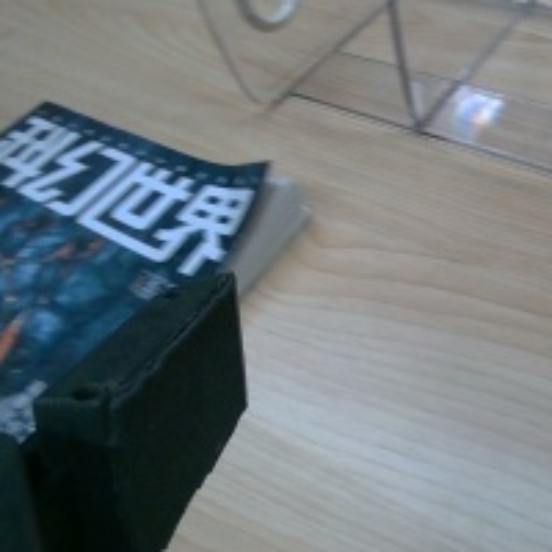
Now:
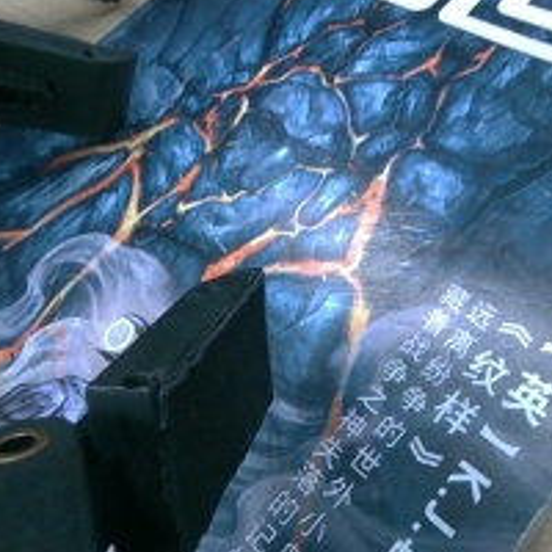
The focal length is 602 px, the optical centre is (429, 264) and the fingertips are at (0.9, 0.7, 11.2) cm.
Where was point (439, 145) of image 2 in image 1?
[55, 300]
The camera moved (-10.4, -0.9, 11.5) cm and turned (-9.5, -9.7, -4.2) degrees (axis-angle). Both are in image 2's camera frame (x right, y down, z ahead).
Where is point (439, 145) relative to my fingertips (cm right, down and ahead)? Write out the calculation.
Same point in image 1: (55, 300)
Lens distortion: small
Without the rotation = (55, 300) rotated by (9.5, 9.7, 4.2) degrees = (184, 179)
Parallax in x = 184 - 439 = -255 px
Pixels from centre = 184 - 429 = -245 px
Depth = (focal length × move right - pixels from centre × move ahead) / parallax = (602 × (-10.4) - (-245) × 11.5) / (-255) = (-6260.8 - (-2817.5)) / (-255) = -3443.3 / (-255) = 13.5 cm
Right of the camera = (x - centre x) × depth / focal length = (439 - 429) × 13.5 / 602 = 0.2 cm
Down from the camera = (y - centre y) × depth / focal length = (145 - 264) × 13.5 / 602 = -2.7 cm
Offset = (right, down, depth) - fingertips = (0.2, -2.7, 13.5) - (0.9, 0.7, 11.2) = (-0.7, -3.4, 2.3) cm
Would closing now pinch that exact spot? no
